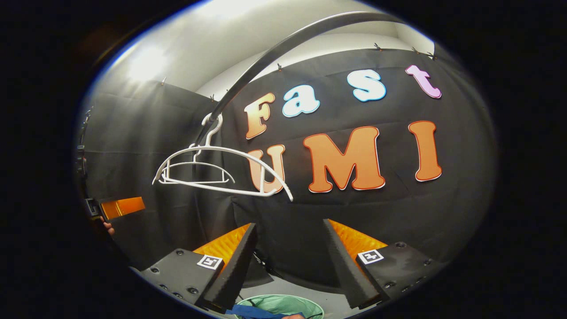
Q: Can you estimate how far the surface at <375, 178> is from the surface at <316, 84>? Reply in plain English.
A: About 70.0 centimeters.
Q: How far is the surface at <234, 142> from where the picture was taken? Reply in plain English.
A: Around 111.1 centimeters.
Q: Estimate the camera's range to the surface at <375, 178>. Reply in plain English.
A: Close to 56.0 centimeters.
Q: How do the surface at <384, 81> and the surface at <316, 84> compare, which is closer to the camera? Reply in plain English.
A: That's the surface at <384, 81>.
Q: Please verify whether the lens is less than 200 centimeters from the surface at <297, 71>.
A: yes
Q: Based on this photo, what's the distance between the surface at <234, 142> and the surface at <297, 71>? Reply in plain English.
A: About 81.4 centimeters, straight-line.
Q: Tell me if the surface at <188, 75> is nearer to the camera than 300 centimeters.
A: yes
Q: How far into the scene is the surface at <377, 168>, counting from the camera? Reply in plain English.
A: Close to 55.9 centimeters.
